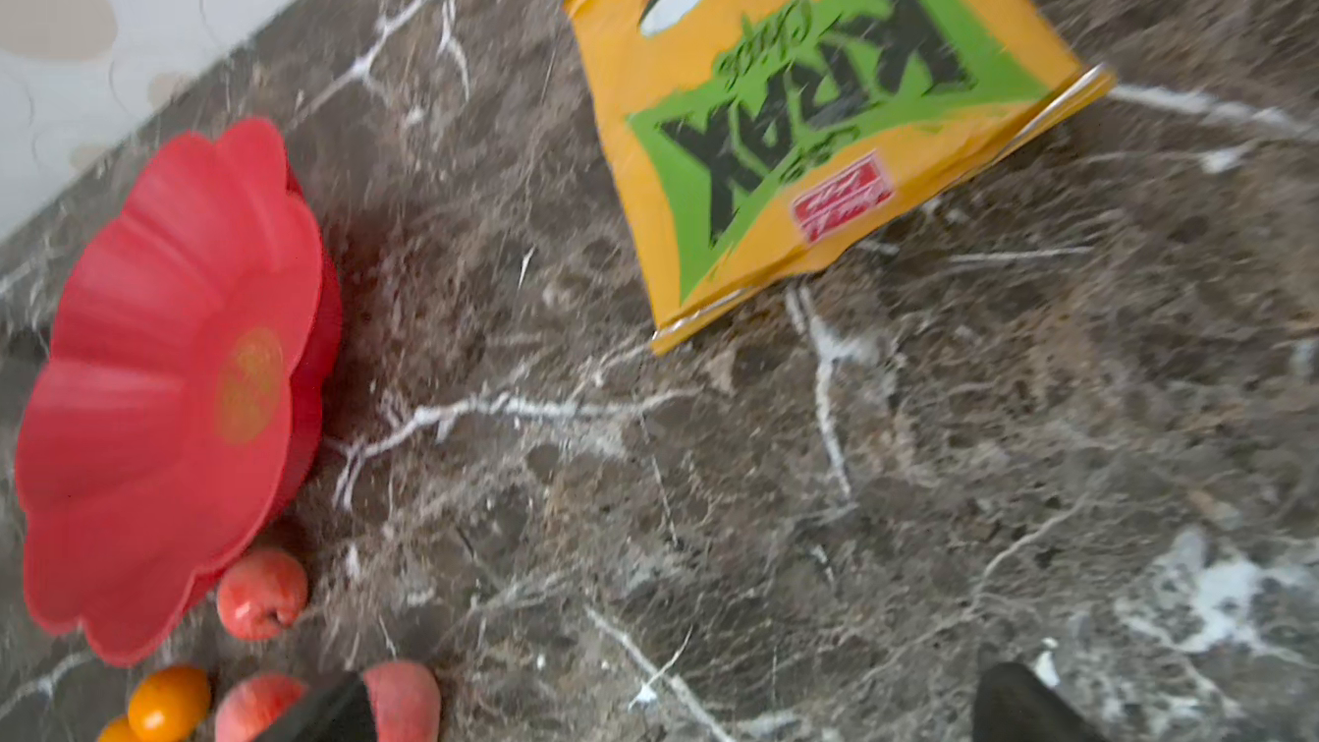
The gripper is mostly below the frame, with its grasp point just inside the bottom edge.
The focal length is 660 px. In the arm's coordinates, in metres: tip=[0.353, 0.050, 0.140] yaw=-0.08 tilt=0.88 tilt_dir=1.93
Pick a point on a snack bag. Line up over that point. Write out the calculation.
Snack bag: pixel (818, 50)
Going straight down, the gripper lands at: (868, 628)
Gap right in the image ≈ 0.003 m
Gap up in the image ≈ 0.178 m
Image right, in the arm's axes = (cos(yaw), sin(yaw)) = (cos(-0.08), sin(-0.08)) = (0.997, -0.080)
Image up, in the arm's axes = (-sin(yaw), cos(yaw)) = (0.080, 0.997)
Move = gap right * image right + gap up * image up = 0.003 * (0.997, -0.080) + 0.178 * (0.080, 0.997) = (0.017, 0.177) m
Target = tip + move = (0.353, 0.050) + (0.017, 0.177) = (0.370, 0.227) m
Length of the move = sqrt(0.017^2 + 0.177^2) = 0.178 m
Lined up before moving (within 0.02 m)? 0.178 >= 0.02, so no
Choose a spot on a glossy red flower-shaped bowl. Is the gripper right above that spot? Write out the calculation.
Glossy red flower-shaped bowl: pixel (177, 411)
Going straight down, the gripper lands at: (868, 628)
Gap right in the image ≈ -0.400 m
Gap up in the image ≈ 0.093 m
Image right, in the arm's axes = (cos(yaw), sin(yaw)) = (cos(-0.08), sin(-0.08)) = (0.997, -0.080)
Image up, in the arm's axes = (-sin(yaw), cos(yaw)) = (0.080, 0.997)
Move = gap right * image right + gap up * image up = -0.400 * (0.997, -0.080) + 0.093 * (0.080, 0.997) = (-0.391, 0.125) m
Target = tip + move = (0.353, 0.050) + (-0.391, 0.125) = (-0.038, 0.175) m
Length of the move = sqrt((-0.391)^2 + 0.125^2) = 0.410 m
Lined up (within 0.02 m)? 0.410 >= 0.02, so no
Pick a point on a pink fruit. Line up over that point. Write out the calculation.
Pink fruit: pixel (261, 587)
Going straight down, the gripper lands at: (868, 628)
Gap right in the image ≈ -0.257 m
Gap up in the image ≈ 0.005 m
Image right, in the arm's axes = (cos(yaw), sin(yaw)) = (cos(-0.08), sin(-0.08)) = (0.997, -0.080)
Image up, in the arm's axes = (-sin(yaw), cos(yaw)) = (0.080, 0.997)
Move = gap right * image right + gap up * image up = -0.257 * (0.997, -0.080) + 0.005 * (0.080, 0.997) = (-0.256, 0.026) m
Target = tip + move = (0.353, 0.050) + (-0.256, 0.026) = (0.097, 0.076) m
Length of the move = sqrt((-0.256)^2 + 0.026^2) = 0.257 m
Lined up before moving (within 0.02 m)? 0.257 >= 0.02, so no
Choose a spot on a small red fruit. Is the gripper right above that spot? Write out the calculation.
Small red fruit: pixel (406, 697)
Going straight down, the gripper lands at: (868, 628)
Gap right in the image ≈ -0.167 m
Gap up in the image ≈ -0.028 m
Image right, in the arm's axes = (cos(yaw), sin(yaw)) = (cos(-0.08), sin(-0.08)) = (0.997, -0.080)
Image up, in the arm's axes = (-sin(yaw), cos(yaw)) = (0.080, 0.997)
Move = gap right * image right + gap up * image up = -0.167 * (0.997, -0.080) + (-0.028) * (0.080, 0.997) = (-0.169, -0.015) m
Target = tip + move = (0.353, 0.050) + (-0.169, -0.015) = (0.184, 0.035) m
Length of the move = sqrt((-0.169)^2 + (-0.015)^2) = 0.170 m
Lined up (within 0.02 m)? 0.170 >= 0.02, so no
